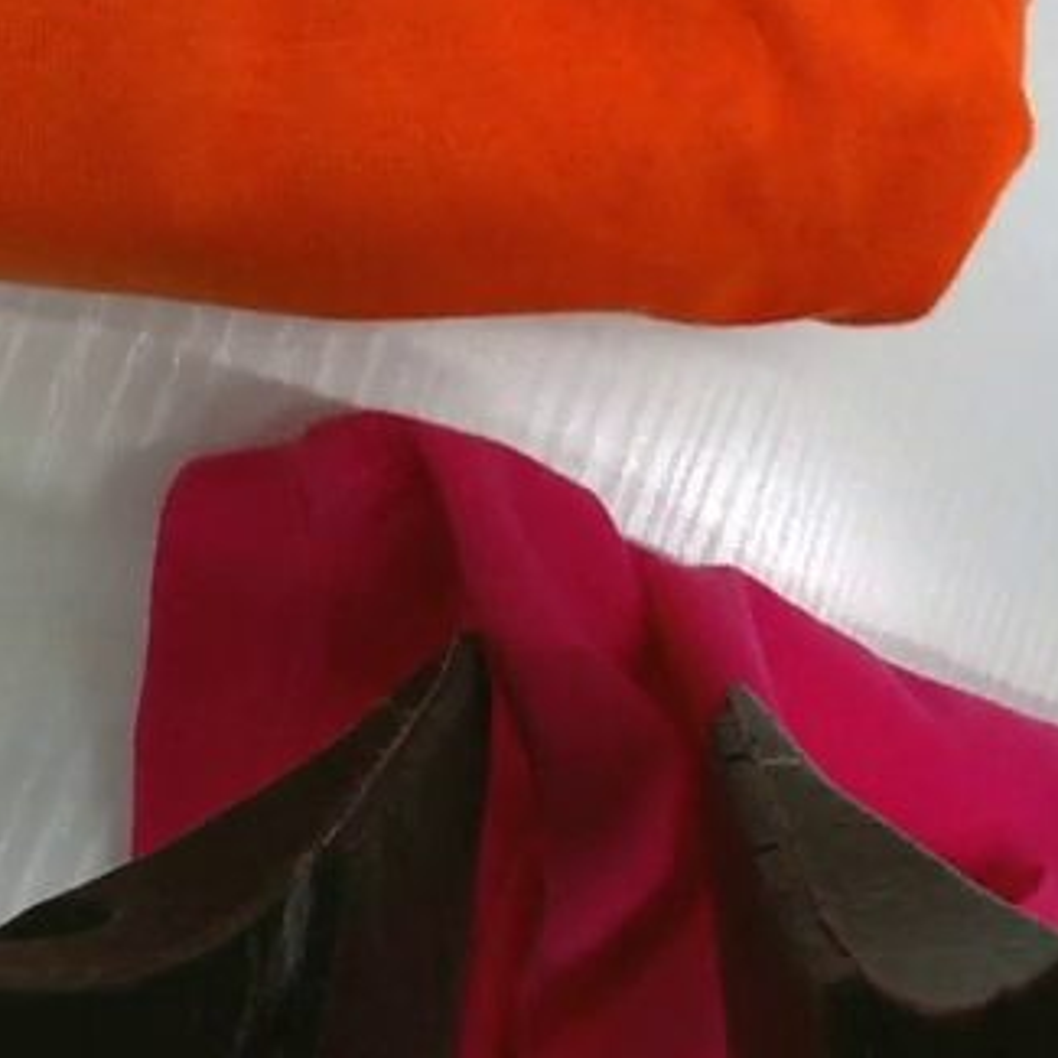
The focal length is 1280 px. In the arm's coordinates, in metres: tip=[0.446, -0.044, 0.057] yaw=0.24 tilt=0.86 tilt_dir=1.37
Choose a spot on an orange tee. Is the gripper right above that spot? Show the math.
Orange tee: pixel (336, 37)
Going straight down, the gripper lands at: (571, 714)
Offset right in the image: about -0.030 m
Offset up in the image: about 0.069 m
Image right, in the arm's axes = (cos(yaw), sin(yaw)) = (cos(0.24), sin(0.24)) = (0.971, 0.238)
Image up, in the arm's axes = (-sin(yaw), cos(yaw)) = (-0.238, 0.971)
Move = offset right * image right + offset up * image up = -0.030 * (0.971, 0.238) + 0.069 * (-0.238, 0.971) = (-0.046, 0.060) m
New position = tip + move = (0.446, -0.044) + (-0.046, 0.060) = (0.400, 0.016) m
Length of the move = sqrt((-0.046)^2 + 0.060^2) = 0.076 m
Lined up (within 0.02 m)? 0.076 >= 0.02, so no
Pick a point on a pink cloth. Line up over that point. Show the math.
Pink cloth: pixel (320, 558)
Going straight down, the gripper lands at: (571, 714)
Offset right in the image: about -0.024 m
Offset up in the image: about 0.018 m
Image right, in the arm's axes = (cos(yaw), sin(yaw)) = (cos(0.24), sin(0.24)) = (0.971, 0.238)
Image up, in the arm's axes = (-sin(yaw), cos(yaw)) = (-0.238, 0.971)
Move = offset right * image right + offset up * image up = -0.024 * (0.971, 0.238) + 0.018 * (-0.238, 0.971) = (-0.028, 0.012) m
New position = tip + move = (0.446, -0.044) + (-0.028, 0.012) = (0.418, -0.032) m
Length of the move = sqrt((-0.028)^2 + 0.012^2) = 0.030 m
Already lined up (within 0.02 m)? 0.030 >= 0.02, so no
